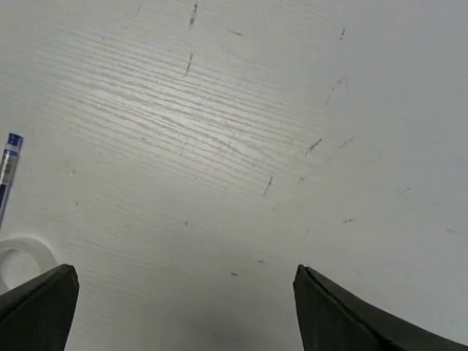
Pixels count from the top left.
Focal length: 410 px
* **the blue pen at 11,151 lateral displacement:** 134 mm to the left.
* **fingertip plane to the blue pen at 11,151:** 150 mm.
